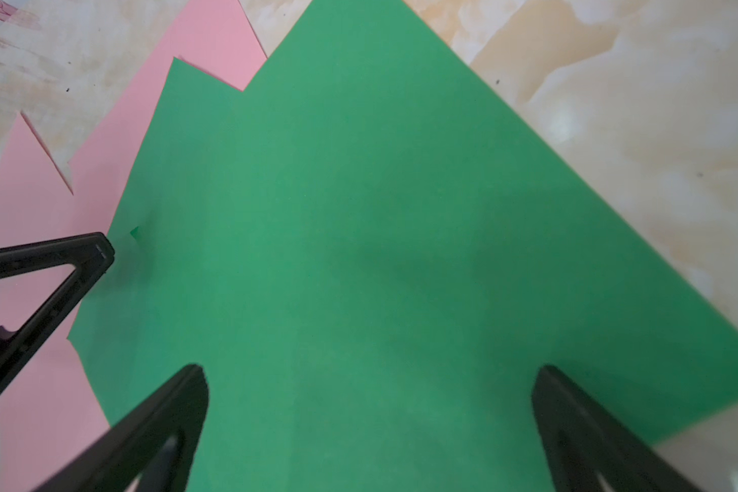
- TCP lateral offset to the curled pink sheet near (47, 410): left: 21.7 cm
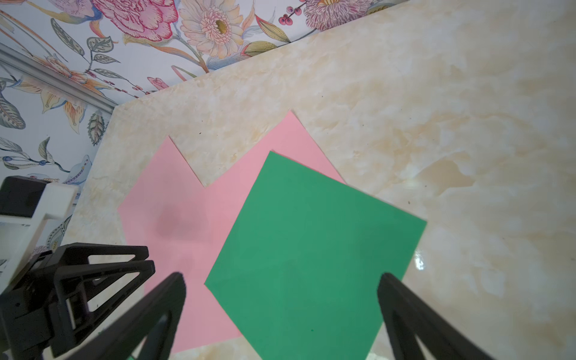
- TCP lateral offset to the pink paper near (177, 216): left: 17.7 cm
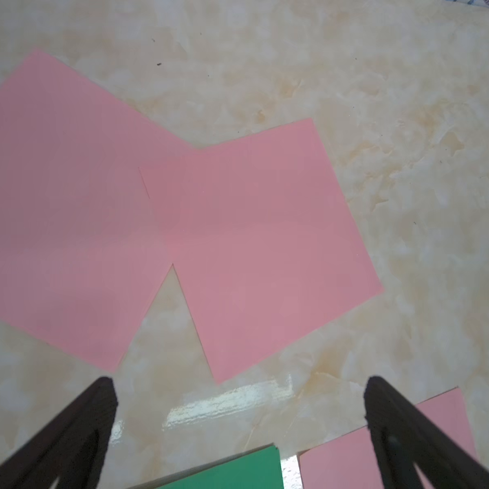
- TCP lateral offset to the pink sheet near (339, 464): right: 8.6 cm
